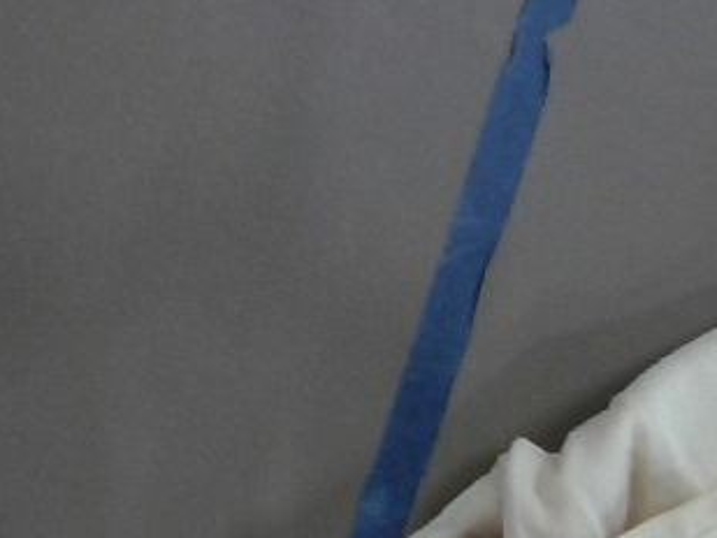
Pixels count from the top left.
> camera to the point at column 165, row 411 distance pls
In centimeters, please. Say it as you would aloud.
Sixteen centimetres
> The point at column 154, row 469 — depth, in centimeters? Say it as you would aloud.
Sixteen centimetres
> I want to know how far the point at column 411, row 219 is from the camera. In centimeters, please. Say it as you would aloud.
Seventeen centimetres
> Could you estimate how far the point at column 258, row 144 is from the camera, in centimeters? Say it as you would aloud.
Sixteen centimetres
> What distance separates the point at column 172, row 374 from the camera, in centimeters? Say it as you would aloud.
Sixteen centimetres
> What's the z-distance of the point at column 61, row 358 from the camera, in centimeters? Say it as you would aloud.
Fifteen centimetres
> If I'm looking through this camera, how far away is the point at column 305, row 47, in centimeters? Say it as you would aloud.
Seventeen centimetres
